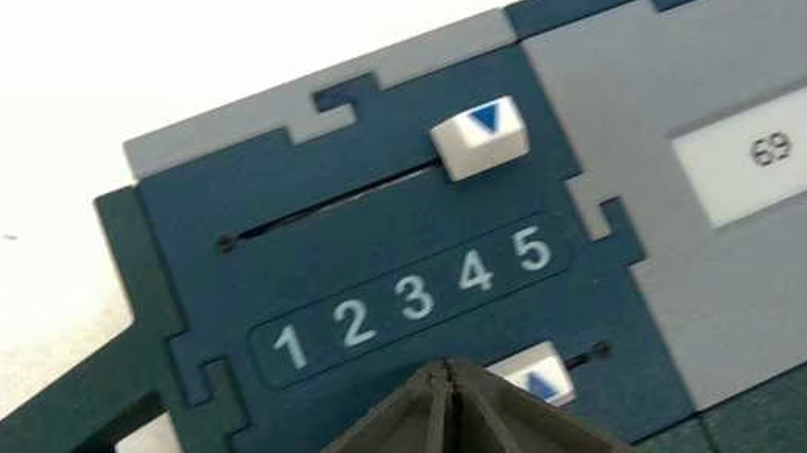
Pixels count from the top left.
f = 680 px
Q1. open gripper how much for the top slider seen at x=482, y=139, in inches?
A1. 0.8 in

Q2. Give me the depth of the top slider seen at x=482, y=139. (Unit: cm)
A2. 14.7 cm

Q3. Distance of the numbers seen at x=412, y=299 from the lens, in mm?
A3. 154 mm

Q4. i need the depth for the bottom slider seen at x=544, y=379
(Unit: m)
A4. 0.145 m

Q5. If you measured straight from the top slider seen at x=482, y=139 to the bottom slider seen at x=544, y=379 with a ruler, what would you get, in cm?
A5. 5.4 cm

